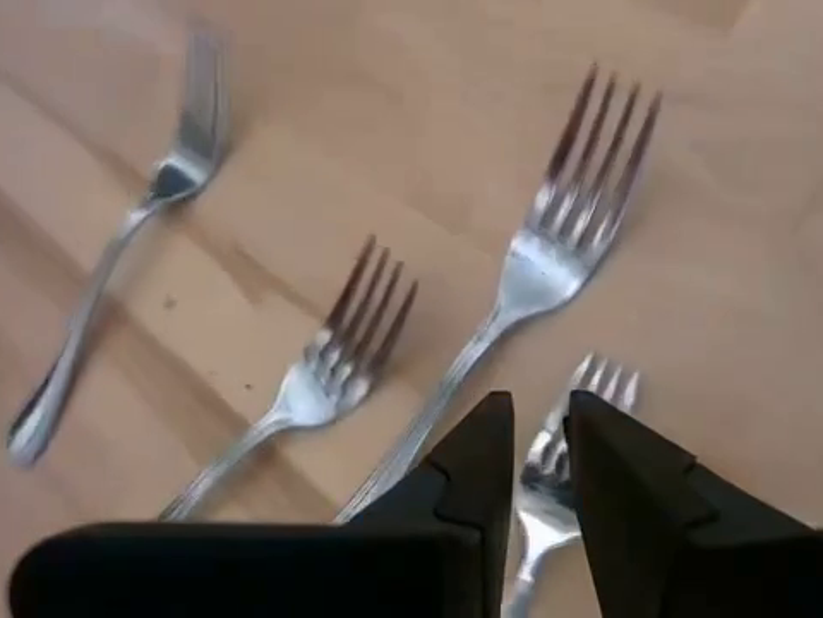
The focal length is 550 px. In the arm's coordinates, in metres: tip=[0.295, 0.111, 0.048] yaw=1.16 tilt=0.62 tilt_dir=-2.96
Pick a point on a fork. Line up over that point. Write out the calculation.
Fork: pixel (542, 460)
Spot straight below the gripper: (596, 401)
Offset right in the picture ≈ -0.015 m
Offset up in the picture ≈ -0.018 m
Picture right, in the arm's axes = (cos(yaw), sin(yaw)) = (cos(1.16), sin(1.16)) = (0.399, 0.917)
Picture up, in the arm's axes = (-sin(yaw), cos(yaw)) = (-0.917, 0.399)
Move = offset right · picture right + offset up · picture up = -0.015 · (0.399, 0.917) + (-0.018) · (-0.917, 0.399) = (0.011, -0.021) m
New position = tip + move = (0.295, 0.111) + (0.011, -0.021) = (0.306, 0.090) m
Distance to move = √(0.011² + (-0.021)²) = 0.024 m
Lined up to begin with (within 0.02 m)? 0.024 ≥ 0.02, so no
